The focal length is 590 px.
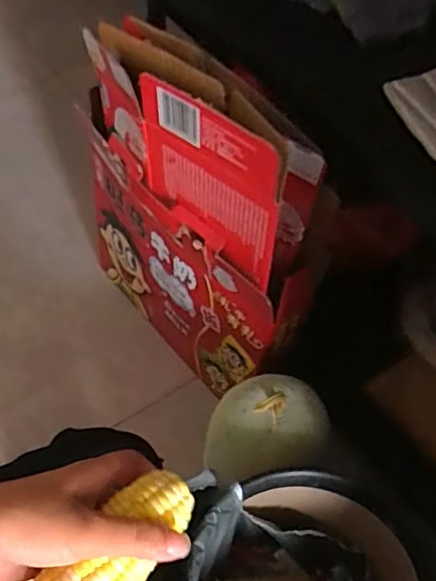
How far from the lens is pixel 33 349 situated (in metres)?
0.992

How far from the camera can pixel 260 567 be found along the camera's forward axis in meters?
0.710

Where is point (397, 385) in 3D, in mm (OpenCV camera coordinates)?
(260, 149, 918)

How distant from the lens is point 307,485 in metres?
0.641

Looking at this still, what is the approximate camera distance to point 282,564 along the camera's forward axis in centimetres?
72.7

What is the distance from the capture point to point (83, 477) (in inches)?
11.54

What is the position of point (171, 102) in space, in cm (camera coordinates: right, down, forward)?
(-5.4, -18.3, 67.9)

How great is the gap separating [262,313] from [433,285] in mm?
298

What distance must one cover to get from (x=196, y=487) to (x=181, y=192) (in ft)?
1.143

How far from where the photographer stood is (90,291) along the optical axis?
1.130 metres

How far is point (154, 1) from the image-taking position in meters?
0.874

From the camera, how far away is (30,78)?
148.3cm

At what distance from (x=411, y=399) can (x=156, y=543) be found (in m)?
0.706

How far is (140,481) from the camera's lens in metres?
0.308

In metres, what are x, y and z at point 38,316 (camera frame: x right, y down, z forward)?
(-0.325, 0.050, 1.059)
